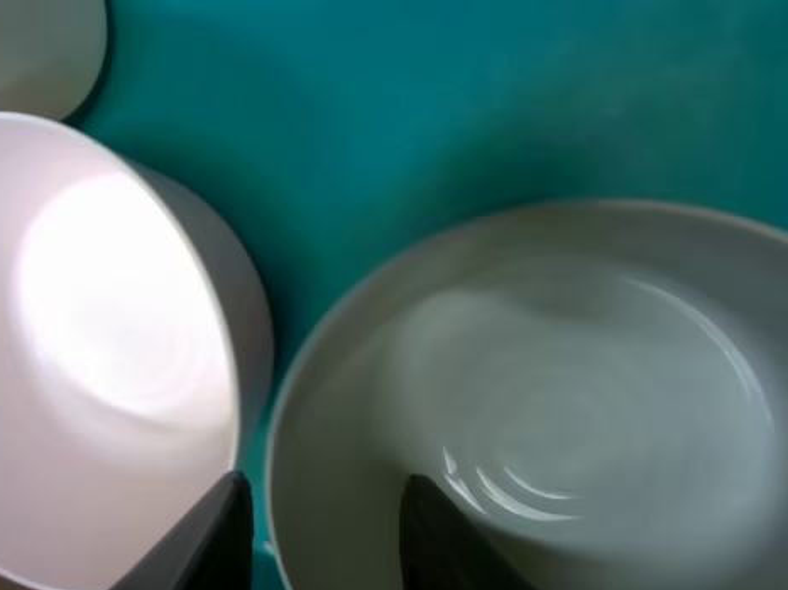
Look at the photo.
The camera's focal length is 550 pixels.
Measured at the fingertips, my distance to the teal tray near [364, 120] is 3.8 inches.
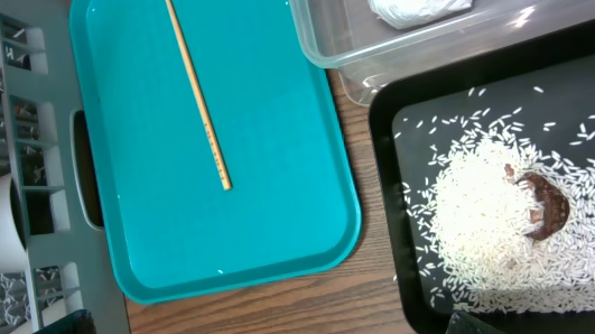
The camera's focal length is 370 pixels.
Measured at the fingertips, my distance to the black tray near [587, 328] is 10.0 inches.
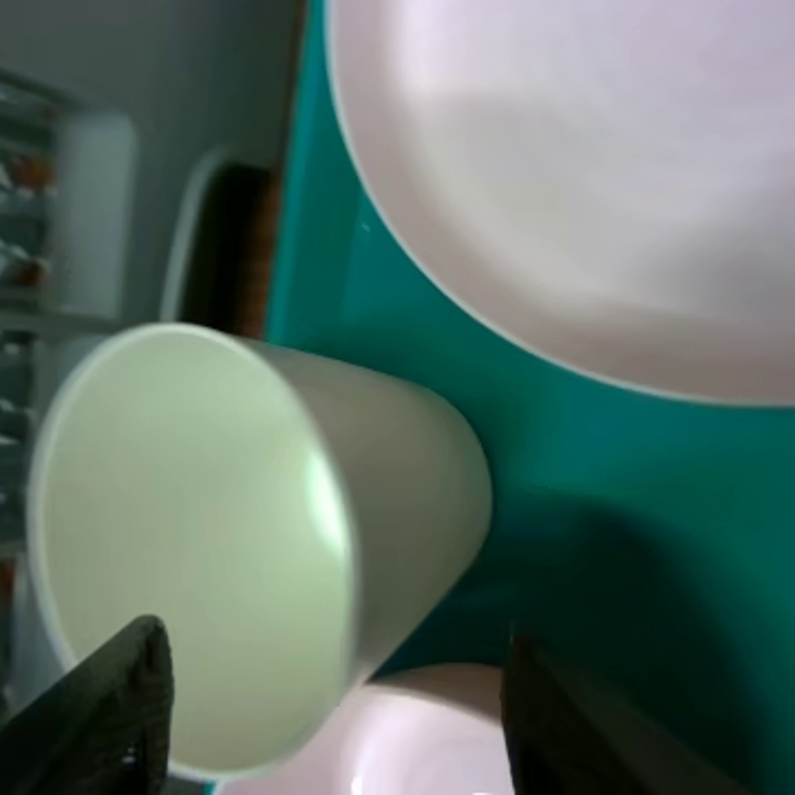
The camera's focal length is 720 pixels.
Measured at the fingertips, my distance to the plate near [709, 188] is 4.8 inches.
